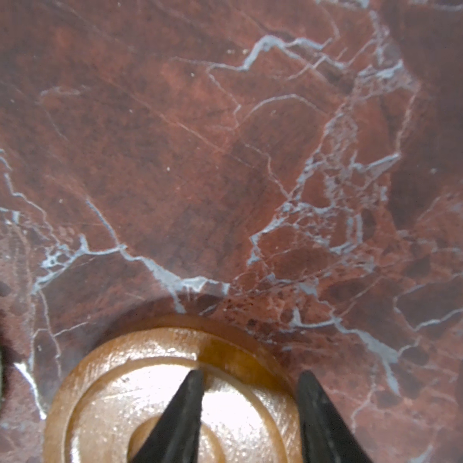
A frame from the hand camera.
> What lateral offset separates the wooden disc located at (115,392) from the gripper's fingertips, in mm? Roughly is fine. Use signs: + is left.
48
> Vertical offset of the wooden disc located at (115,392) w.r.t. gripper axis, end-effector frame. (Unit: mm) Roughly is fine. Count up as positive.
-7
